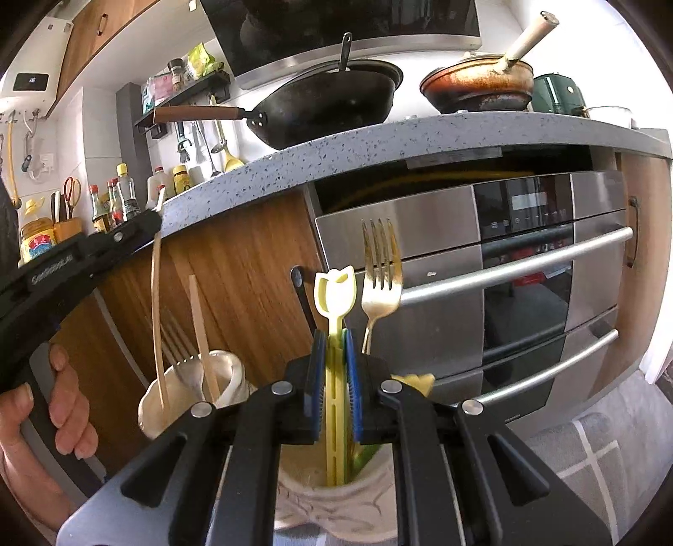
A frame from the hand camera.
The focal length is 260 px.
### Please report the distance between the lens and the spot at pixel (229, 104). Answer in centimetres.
I'd estimate 74.0cm.

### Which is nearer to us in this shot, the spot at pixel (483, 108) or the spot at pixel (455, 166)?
The spot at pixel (455, 166), I think.

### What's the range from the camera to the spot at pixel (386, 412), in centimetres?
Roughly 7.4cm from the viewpoint.

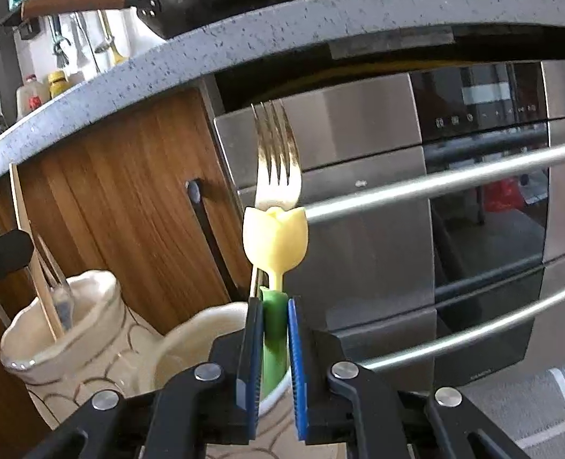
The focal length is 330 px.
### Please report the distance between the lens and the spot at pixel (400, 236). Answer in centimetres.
I'd estimate 35.6cm.

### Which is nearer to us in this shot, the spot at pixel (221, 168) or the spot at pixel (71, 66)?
The spot at pixel (221, 168), I think.

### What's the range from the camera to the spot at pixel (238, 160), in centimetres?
Roughly 32.1cm from the viewpoint.

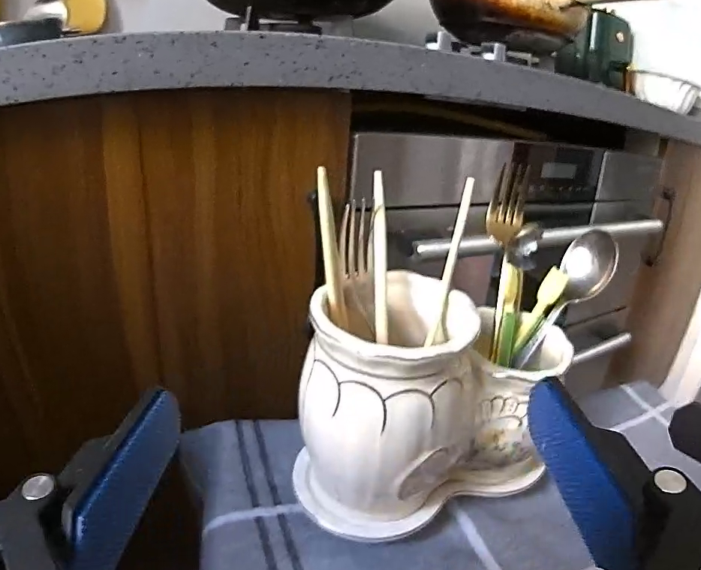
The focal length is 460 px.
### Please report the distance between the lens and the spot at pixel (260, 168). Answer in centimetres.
I'd estimate 38.4cm.

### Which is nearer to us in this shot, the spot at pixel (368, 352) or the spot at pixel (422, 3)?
The spot at pixel (368, 352), I think.

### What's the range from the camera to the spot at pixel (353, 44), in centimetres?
Roughly 34.1cm from the viewpoint.

